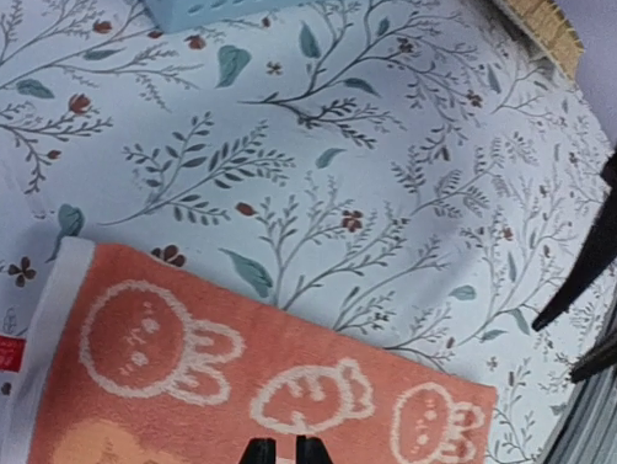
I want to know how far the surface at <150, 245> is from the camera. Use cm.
18.3 cm, roughly.
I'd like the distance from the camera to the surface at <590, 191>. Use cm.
39.2 cm or so.
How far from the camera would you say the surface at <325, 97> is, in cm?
That's 25.1 cm.
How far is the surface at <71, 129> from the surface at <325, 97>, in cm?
~14.9 cm
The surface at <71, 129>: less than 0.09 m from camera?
nope
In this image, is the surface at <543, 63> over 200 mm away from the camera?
yep
